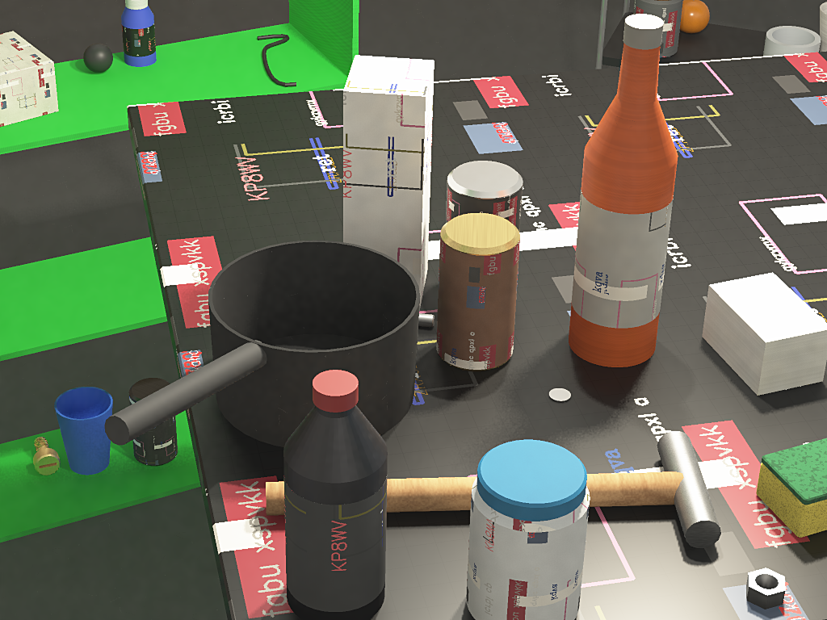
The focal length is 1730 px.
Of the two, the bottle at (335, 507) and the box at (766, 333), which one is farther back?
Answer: the box
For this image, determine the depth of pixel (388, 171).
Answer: 4.9 feet
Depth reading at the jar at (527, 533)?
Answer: 3.7 feet
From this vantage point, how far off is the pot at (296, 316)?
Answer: 4.9 feet
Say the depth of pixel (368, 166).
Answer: 4.9 feet
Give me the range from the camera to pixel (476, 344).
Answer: 4.8 feet
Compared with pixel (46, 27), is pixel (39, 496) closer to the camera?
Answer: yep
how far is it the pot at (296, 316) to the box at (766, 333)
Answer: 1.3 feet
